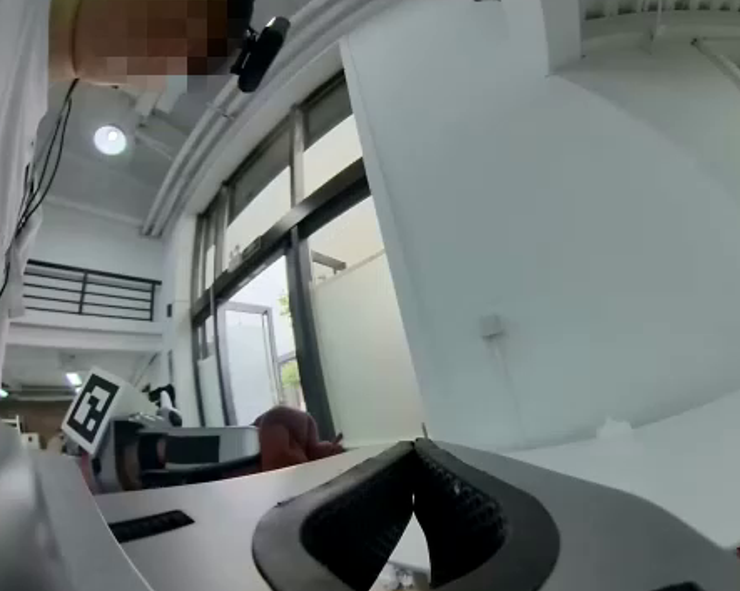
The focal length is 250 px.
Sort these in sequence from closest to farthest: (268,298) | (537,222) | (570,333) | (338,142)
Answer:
(570,333) → (537,222) → (338,142) → (268,298)

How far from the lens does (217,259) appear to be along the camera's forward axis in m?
3.276

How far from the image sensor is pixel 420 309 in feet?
3.602

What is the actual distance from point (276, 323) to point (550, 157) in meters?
3.061

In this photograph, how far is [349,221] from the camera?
6.688 feet

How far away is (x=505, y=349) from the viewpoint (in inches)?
33.72

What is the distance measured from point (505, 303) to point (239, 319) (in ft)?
10.265

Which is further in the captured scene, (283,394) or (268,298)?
(268,298)

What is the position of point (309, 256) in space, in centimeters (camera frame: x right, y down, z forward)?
(-52.0, -34.0, 219.3)

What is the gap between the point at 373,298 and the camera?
1.672 meters

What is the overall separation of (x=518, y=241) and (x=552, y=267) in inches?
6.79

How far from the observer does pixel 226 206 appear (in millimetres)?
3548

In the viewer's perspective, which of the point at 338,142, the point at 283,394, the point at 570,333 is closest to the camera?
the point at 570,333

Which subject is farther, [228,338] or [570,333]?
[228,338]

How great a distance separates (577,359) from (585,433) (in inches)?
10.93

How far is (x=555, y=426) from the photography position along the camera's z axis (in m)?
0.687

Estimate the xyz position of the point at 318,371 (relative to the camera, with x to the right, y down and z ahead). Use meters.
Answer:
(-0.376, 0.533, 1.750)

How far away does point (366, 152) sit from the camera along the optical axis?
151.0cm

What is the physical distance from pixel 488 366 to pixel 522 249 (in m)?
0.488

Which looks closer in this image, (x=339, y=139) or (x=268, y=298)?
(x=339, y=139)

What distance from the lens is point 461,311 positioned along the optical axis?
986 millimetres

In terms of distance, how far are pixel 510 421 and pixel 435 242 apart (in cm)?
82.3

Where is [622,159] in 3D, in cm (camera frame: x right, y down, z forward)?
(100.9, -61.0, 67.7)
